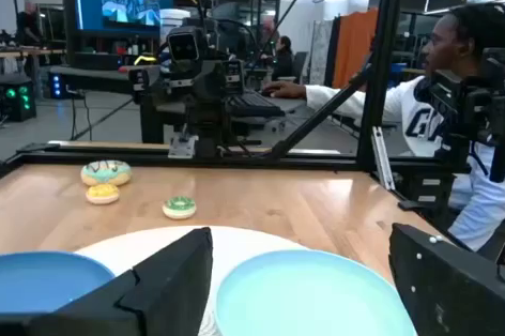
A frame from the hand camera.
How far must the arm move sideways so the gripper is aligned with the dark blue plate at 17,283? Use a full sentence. Relative to the jaws, the side-to-side position of the dark blue plate at 17,283 is 25.4 centimeters to the left.
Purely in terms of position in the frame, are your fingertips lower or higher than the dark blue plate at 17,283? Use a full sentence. In the frame, the fingertips appear higher than the dark blue plate at 17,283.
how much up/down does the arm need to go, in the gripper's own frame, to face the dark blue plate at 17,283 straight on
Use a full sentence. Aligning the fingers with the dark blue plate at 17,283, as seen in the wrist camera, takes a vertical move of 16.0 centimeters down.
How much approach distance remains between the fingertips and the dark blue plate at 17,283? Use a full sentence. To be level with the dark blue plate at 17,283, the gripper must still advance 18.1 centimeters.
